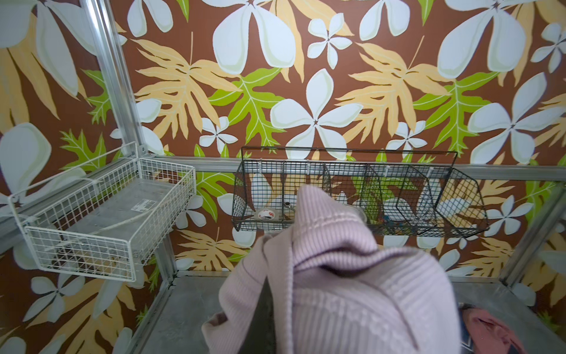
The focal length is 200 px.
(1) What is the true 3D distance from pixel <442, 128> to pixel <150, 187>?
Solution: About 75.2 centimetres apart.
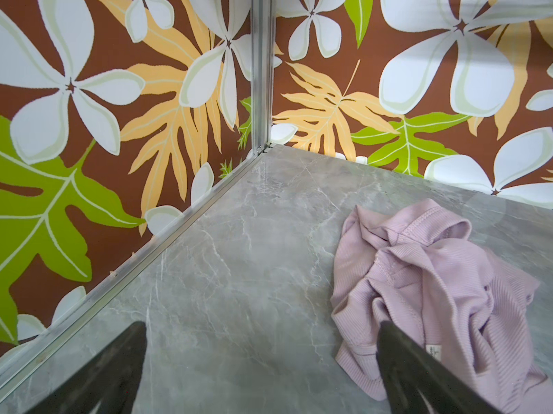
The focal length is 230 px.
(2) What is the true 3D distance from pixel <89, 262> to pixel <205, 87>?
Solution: About 29.1 centimetres apart.
